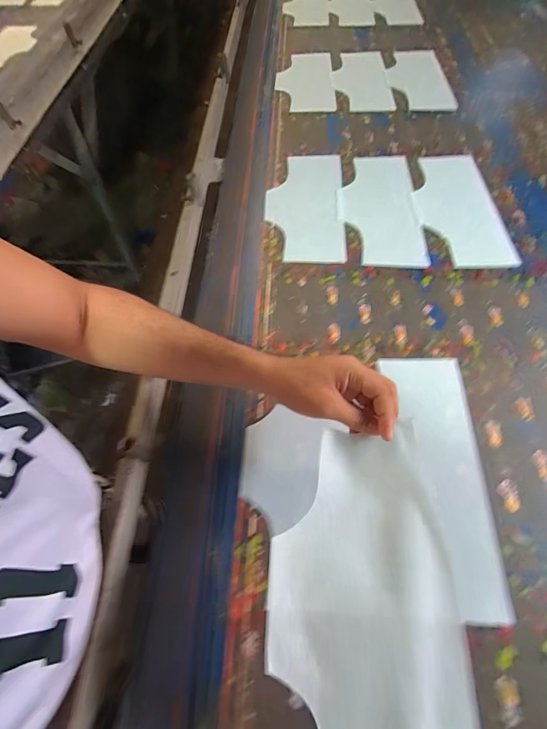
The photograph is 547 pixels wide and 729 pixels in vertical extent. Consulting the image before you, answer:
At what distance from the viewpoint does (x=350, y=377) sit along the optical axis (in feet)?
1.140

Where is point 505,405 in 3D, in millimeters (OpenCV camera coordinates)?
(314, 56, 478)

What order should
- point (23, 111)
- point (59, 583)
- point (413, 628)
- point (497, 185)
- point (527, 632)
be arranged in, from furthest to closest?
point (23, 111) → point (497, 185) → point (527, 632) → point (59, 583) → point (413, 628)

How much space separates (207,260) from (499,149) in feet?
2.219

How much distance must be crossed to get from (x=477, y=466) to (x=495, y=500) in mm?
42

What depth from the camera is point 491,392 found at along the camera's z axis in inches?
19.26

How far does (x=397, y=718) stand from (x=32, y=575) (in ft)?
0.984

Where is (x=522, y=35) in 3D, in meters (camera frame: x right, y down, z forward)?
(0.762, -1.005, 1.079)

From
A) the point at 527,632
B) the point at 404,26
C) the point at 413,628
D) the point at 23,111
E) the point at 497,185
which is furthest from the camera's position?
the point at 404,26

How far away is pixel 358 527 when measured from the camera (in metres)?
0.318

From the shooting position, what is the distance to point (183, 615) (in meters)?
0.386

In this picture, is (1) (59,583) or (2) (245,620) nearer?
(1) (59,583)

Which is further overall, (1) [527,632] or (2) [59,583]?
(1) [527,632]

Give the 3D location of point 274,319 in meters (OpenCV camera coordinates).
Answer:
(0.001, -0.072, 0.559)

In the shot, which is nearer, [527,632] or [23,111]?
[527,632]

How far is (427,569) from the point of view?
29.9 cm

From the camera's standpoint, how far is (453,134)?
2.599 feet

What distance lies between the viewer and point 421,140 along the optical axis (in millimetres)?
782

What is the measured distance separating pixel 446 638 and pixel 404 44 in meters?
1.389

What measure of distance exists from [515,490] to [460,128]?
2.657ft

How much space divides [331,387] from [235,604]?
26.0 centimetres

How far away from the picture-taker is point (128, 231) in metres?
1.866

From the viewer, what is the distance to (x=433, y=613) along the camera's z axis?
0.282 m
